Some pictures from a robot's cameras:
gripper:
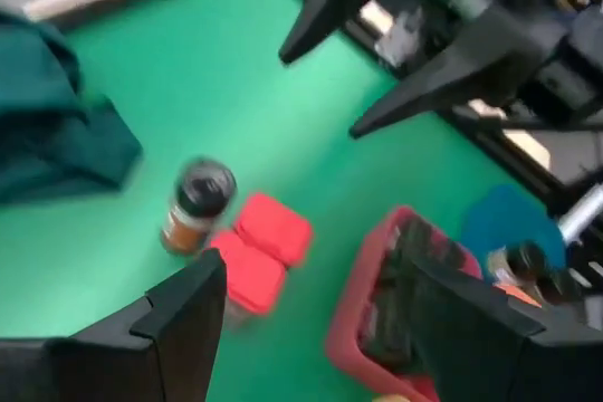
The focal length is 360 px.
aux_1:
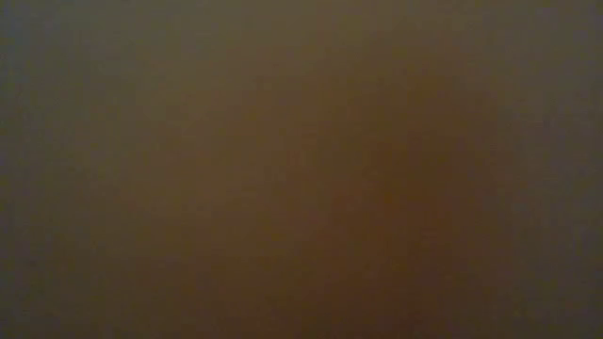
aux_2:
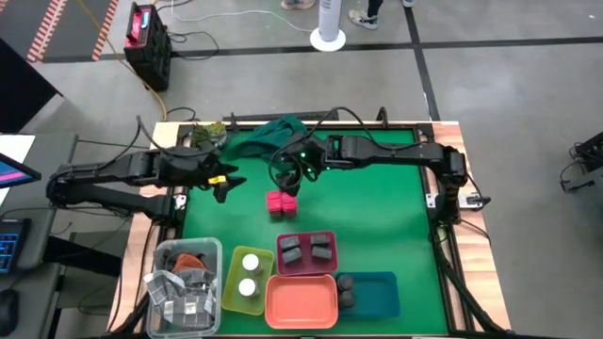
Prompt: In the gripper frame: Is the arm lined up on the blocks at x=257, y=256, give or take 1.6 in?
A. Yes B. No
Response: B. No

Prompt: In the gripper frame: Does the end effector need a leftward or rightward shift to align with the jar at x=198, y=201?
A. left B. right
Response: A. left

